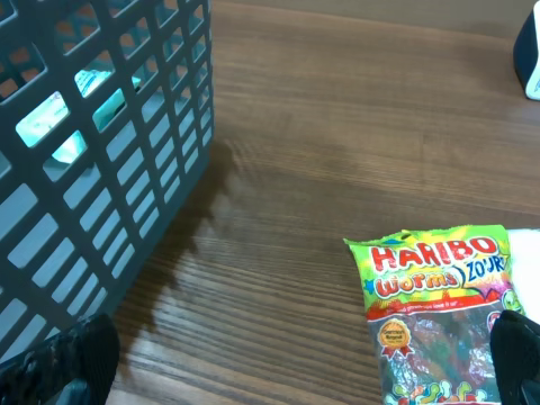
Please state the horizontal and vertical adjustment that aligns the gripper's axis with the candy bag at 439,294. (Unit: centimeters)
The sideways and vertical offset from the gripper's axis to the candy bag at 439,294 is 10.3 cm right and 11.6 cm down.
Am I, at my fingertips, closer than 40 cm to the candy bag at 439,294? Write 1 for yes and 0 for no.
1
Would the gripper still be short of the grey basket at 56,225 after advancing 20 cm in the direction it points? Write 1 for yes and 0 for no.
0
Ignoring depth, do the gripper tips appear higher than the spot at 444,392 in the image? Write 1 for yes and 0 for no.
1.
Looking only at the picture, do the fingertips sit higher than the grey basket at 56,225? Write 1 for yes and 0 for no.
0.
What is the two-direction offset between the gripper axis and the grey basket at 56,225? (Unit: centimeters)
In gripper coordinates, pointing the fingers straight at the grey basket at 56,225 calls for a shift of 12.8 cm left and 2.0 cm down.
